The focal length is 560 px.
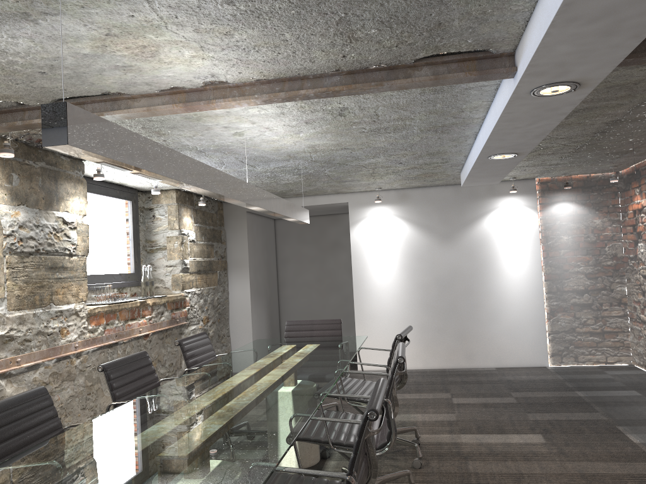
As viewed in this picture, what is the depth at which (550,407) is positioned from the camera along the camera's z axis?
466 cm

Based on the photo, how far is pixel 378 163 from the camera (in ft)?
16.1

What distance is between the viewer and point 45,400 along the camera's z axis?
2333 mm

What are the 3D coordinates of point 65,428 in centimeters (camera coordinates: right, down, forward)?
(-111, 80, 240)

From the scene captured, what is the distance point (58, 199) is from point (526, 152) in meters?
3.29

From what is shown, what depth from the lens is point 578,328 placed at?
5.02 meters

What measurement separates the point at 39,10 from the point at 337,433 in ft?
7.19

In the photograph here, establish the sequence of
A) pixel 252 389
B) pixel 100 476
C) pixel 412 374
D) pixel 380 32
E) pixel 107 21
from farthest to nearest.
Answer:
pixel 412 374 > pixel 252 389 > pixel 380 32 > pixel 107 21 > pixel 100 476

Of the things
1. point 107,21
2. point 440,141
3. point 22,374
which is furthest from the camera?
point 440,141

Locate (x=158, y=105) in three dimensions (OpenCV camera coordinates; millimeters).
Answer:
(-793, -657, 2691)

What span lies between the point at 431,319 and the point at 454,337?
0.33 meters

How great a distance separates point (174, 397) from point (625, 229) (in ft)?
9.96

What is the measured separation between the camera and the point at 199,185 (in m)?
2.29

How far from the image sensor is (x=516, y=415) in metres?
4.47

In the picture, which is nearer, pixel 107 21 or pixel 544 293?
pixel 107 21

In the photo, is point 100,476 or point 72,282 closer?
point 100,476

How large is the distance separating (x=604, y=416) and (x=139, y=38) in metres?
4.21

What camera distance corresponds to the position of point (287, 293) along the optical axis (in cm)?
828

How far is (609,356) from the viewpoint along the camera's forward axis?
4.20m

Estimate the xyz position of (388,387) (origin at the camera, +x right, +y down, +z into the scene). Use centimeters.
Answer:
(31, 69, 262)

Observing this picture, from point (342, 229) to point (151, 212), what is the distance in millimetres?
3166

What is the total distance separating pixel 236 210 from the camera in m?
7.04

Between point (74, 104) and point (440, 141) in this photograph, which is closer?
point (74, 104)
